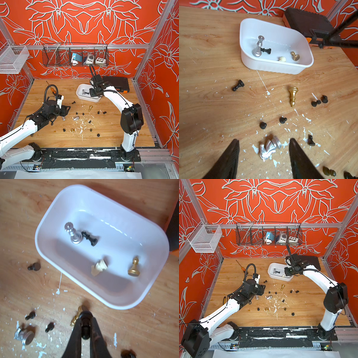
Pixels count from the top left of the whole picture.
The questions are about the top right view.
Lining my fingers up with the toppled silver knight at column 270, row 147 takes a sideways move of 0.6 inches to the right.
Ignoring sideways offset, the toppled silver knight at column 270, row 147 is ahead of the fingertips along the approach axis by 3.1 inches.
